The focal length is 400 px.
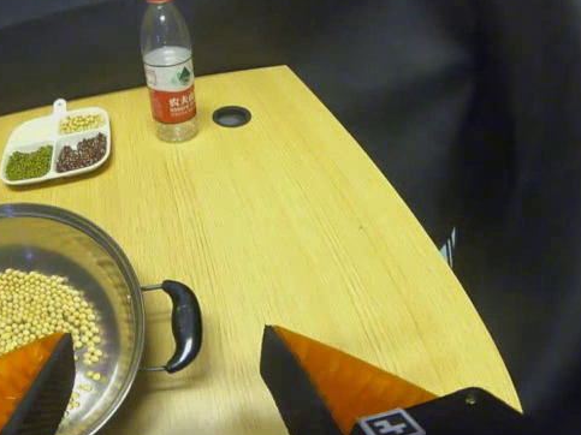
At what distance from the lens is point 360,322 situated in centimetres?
33.6

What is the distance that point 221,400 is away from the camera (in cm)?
27.0

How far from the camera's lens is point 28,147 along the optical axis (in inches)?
17.35

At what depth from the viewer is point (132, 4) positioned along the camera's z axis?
455 mm

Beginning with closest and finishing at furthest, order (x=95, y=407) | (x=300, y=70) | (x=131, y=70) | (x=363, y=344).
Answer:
(x=95, y=407)
(x=363, y=344)
(x=131, y=70)
(x=300, y=70)

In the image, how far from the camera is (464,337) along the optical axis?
330mm

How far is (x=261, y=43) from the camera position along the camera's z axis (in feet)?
1.939

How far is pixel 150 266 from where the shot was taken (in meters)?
0.355

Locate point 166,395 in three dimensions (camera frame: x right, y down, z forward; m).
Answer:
(-0.085, 0.164, 0.266)

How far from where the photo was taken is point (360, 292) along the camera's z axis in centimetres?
35.8

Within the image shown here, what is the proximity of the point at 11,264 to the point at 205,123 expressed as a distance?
0.338 meters

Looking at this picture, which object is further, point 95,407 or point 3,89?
point 3,89

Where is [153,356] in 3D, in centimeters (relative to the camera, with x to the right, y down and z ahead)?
(-10.5, 13.5, 29.0)

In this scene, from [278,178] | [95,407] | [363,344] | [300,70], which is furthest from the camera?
[300,70]

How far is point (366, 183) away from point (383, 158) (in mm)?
322

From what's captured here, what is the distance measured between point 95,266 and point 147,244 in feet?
0.259

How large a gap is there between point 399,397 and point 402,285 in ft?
0.898

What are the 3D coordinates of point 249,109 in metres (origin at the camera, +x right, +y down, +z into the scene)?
(-0.055, -0.179, 0.550)

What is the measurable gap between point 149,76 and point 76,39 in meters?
0.197

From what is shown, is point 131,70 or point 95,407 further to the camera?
point 131,70

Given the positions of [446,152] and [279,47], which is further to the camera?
[446,152]

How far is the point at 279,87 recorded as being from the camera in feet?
1.967

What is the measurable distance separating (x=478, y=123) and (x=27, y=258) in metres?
0.768
